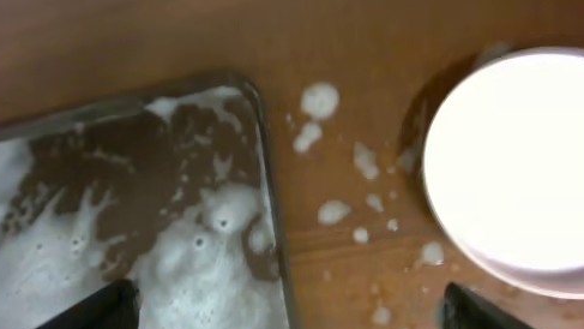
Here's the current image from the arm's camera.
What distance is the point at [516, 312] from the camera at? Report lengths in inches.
11.9 inches.

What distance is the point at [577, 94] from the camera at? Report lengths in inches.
12.4 inches.

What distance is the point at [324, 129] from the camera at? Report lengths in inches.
14.1 inches.

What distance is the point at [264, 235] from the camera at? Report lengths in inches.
13.6 inches.

